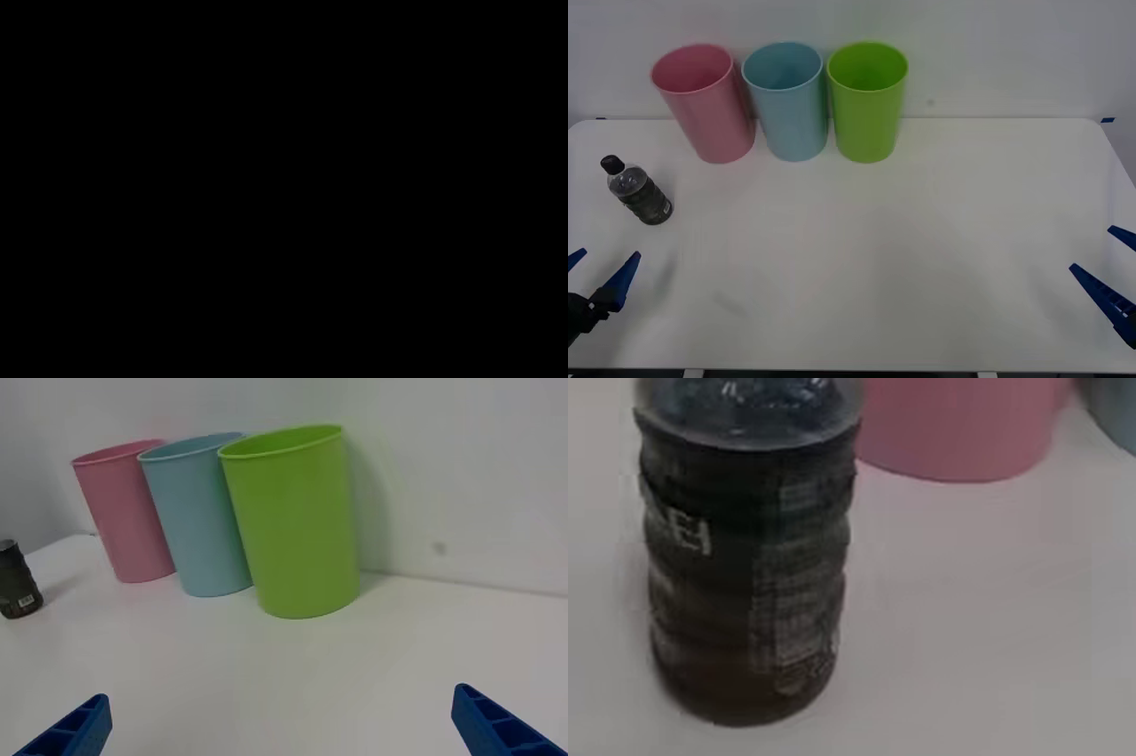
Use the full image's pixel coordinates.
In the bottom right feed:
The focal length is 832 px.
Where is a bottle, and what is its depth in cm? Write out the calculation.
Location: (746, 459)
Endpoints: (640, 442), (856, 442)
Size in the image = 856 - 640 = 216 px
Physical size ~ 6.3 cm
Distance = focal length * physical size / size in the image = 832 * 6.3 / 216 = 24.3 cm
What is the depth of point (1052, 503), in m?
0.45
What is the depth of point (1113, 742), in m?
0.32
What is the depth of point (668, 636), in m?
0.28
